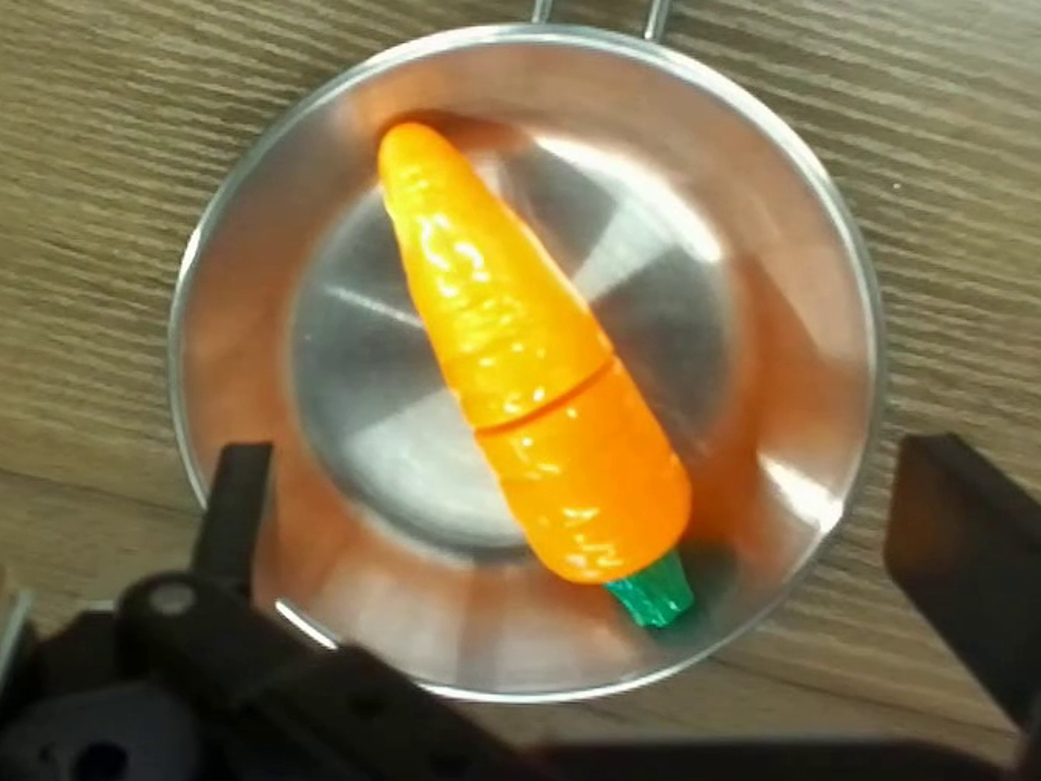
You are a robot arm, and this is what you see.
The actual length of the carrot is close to 0.115 m.
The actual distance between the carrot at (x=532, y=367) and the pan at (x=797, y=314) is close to 0.056 m.
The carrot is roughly 0.032 m across.
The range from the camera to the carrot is 0.213 m.
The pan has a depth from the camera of 0.224 m.
